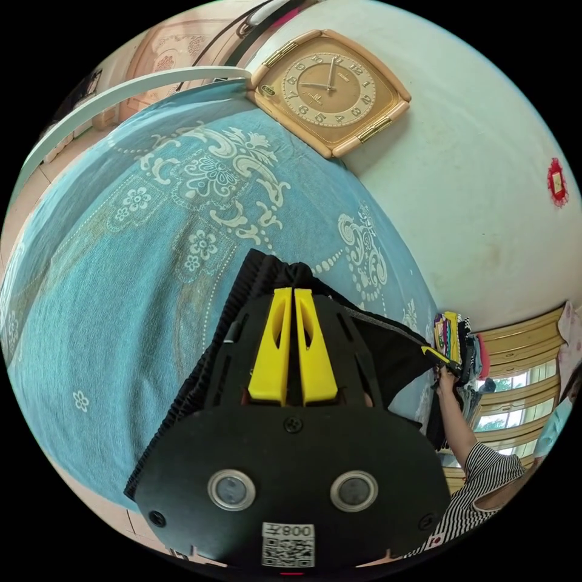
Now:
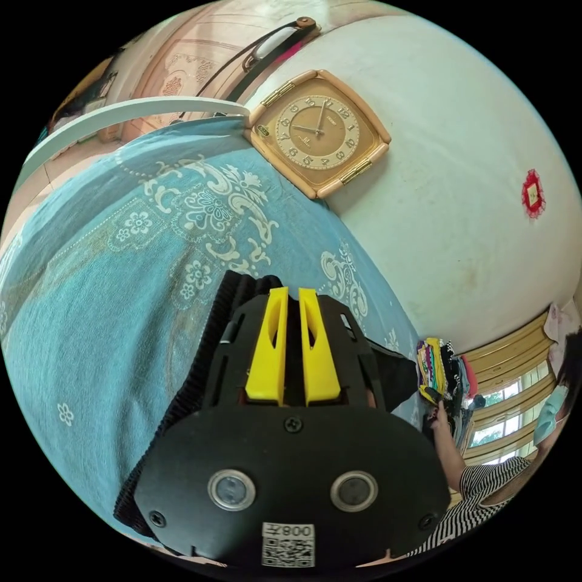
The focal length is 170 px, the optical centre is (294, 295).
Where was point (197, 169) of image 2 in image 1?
[197, 135]
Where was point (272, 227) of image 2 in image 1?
[283, 188]
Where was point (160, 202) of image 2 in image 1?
[159, 174]
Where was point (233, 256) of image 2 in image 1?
[240, 222]
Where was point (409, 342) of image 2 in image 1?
[427, 314]
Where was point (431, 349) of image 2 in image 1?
[449, 323]
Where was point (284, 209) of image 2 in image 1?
[296, 169]
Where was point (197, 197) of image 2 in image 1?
[198, 163]
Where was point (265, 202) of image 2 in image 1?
[274, 162]
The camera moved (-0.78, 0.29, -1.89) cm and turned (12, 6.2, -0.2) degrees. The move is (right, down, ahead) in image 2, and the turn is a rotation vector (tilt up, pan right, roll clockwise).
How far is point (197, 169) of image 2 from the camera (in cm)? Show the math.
Same point in image 1: (197, 135)
Lens distortion: too large to triangulate
Depth ≈ 26.2 cm
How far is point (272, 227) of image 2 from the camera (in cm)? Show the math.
Same point in image 1: (283, 188)
Lens distortion: too large to triangulate
Depth ≈ 36.6 cm
